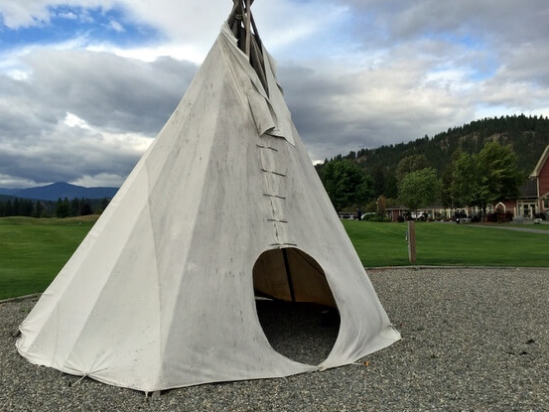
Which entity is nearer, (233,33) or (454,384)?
(454,384)

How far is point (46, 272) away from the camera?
15.8 meters

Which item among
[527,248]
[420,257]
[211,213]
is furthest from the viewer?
[527,248]

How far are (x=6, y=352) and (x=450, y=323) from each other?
7362 millimetres

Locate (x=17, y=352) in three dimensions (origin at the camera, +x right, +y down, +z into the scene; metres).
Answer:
(-3.78, 2.16, 6.64)

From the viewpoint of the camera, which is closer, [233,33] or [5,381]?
[5,381]

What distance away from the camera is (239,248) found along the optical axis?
19.0ft

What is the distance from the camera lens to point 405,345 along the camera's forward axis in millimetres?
6725

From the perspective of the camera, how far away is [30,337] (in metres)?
6.68

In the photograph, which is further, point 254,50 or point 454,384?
point 254,50

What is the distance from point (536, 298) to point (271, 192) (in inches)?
312

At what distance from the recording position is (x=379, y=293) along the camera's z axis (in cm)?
1136

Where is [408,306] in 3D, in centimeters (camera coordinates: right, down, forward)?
(292, 218, 977)

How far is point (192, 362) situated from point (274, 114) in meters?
3.75

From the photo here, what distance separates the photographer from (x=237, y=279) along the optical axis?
221 inches

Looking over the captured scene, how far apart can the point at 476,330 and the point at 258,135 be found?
16.5ft

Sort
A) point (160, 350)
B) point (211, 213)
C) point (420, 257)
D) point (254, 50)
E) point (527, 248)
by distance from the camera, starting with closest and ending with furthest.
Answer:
1. point (160, 350)
2. point (211, 213)
3. point (254, 50)
4. point (420, 257)
5. point (527, 248)

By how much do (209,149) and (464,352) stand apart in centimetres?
466

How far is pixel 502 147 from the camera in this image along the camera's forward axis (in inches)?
2097

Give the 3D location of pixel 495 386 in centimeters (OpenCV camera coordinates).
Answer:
(254, 207, 516)

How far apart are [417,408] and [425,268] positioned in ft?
39.3

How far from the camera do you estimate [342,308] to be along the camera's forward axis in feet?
19.9

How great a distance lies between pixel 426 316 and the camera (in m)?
8.79
